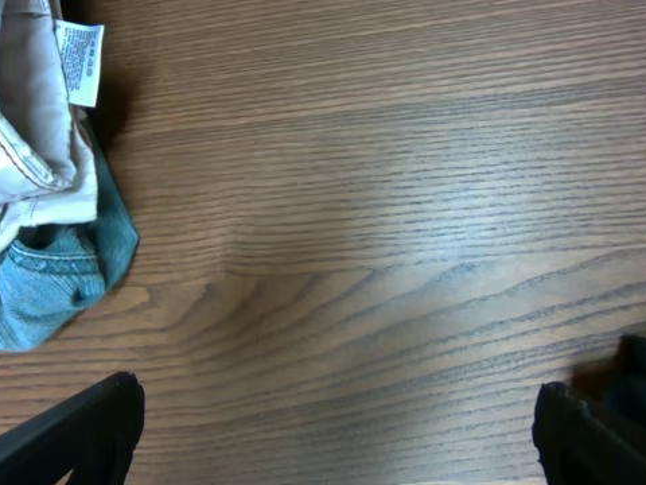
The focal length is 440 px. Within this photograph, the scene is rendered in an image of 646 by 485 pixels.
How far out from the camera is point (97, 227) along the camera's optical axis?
0.255 meters

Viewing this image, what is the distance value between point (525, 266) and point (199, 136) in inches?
7.80

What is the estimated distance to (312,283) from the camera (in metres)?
0.247

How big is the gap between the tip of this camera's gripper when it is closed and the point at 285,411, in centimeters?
16.6

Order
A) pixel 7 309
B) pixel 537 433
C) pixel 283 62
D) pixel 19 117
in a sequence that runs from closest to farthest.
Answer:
pixel 537 433
pixel 19 117
pixel 7 309
pixel 283 62

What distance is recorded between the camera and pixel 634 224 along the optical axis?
0.226 meters

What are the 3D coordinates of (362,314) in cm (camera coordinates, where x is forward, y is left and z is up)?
(24.3, -2.2, -4.0)

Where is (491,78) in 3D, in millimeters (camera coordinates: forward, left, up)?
(237, -94, 91)

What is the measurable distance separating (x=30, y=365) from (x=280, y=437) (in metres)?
0.157

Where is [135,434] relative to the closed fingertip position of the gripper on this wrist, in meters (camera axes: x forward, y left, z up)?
(0.000, 0.044, -0.007)

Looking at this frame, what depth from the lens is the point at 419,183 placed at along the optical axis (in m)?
0.241

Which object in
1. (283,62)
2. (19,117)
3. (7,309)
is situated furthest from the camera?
(283,62)

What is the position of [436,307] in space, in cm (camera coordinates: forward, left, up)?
(23.8, -6.3, -3.6)

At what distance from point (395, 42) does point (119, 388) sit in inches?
8.92

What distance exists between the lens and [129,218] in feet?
0.855

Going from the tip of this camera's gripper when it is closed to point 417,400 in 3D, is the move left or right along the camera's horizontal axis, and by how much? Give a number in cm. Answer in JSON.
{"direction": "right", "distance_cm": 4.9}

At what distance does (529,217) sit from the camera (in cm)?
23.3

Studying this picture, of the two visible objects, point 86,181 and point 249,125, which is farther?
point 249,125

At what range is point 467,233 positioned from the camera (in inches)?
9.33

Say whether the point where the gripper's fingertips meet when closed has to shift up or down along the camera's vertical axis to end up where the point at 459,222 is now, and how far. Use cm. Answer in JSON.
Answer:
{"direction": "up", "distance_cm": 4.5}

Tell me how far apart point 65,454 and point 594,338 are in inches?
9.61

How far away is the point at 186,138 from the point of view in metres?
0.259

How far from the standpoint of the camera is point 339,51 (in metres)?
0.249

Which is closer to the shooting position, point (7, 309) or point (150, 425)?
point (7, 309)

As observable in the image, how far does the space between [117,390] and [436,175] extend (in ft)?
0.642

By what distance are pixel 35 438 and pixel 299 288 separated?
18.5 centimetres
